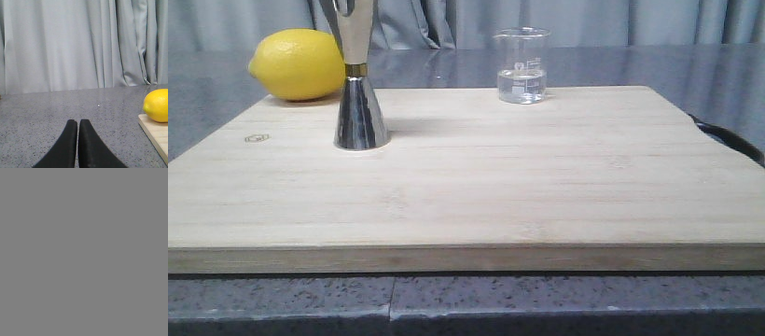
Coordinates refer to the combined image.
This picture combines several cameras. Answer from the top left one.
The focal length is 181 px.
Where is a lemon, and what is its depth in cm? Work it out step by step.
Pixel: (165, 105)
Edge pixels: (165, 88), (165, 122)
Apparent size = 122 - 88 = 34 px
Physical size ≈ 6.5 cm
Distance from the camera = focal length · physical size / apparent size = 181 · 6.5 / 34 = 34.6 cm
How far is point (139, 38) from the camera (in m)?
0.674
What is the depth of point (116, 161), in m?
0.069
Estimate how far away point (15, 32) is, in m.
0.694
